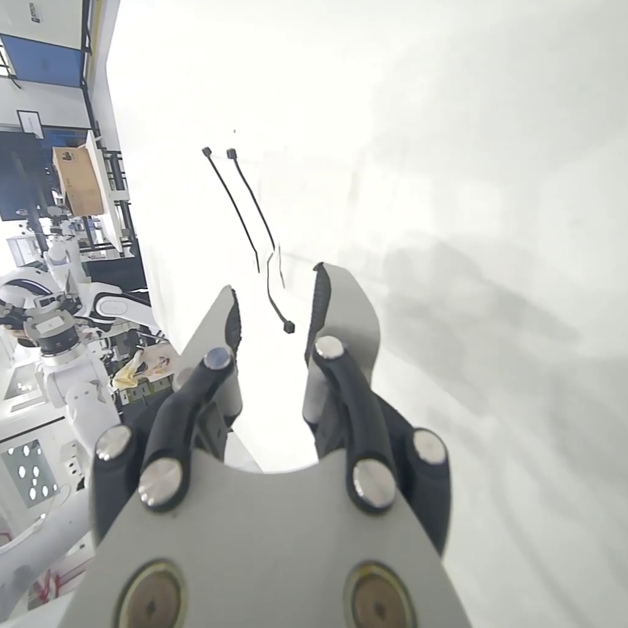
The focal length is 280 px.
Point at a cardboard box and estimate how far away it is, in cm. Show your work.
Position in the image: (73, 162)
Opposite edges: (68, 147), (89, 215)
Size in the image = sqrt((89 - 68)^2 + (215 - 147)^2) = 71 px
Physical size ≈ 37.1 cm
Depth = focal length * physical size / size in the image = 280 * 37.1 / 71 = 146.3 cm
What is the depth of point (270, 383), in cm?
25.8
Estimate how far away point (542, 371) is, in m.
0.092
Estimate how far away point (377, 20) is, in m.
0.109
